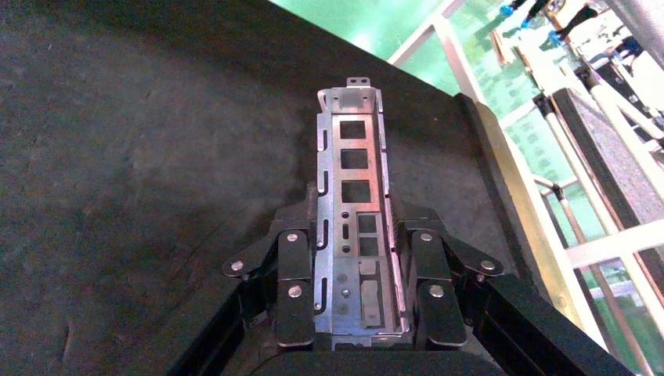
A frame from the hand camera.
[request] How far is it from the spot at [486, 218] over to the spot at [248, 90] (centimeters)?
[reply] 22.6 centimetres
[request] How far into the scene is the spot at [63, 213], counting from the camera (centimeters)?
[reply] 12.8 centimetres
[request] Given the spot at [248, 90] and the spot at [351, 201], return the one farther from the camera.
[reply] The spot at [248, 90]
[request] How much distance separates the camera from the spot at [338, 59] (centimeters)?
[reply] 26.9 centimetres
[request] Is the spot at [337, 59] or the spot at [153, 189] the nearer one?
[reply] The spot at [153, 189]
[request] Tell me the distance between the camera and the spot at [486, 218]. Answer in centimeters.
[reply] 30.1 centimetres
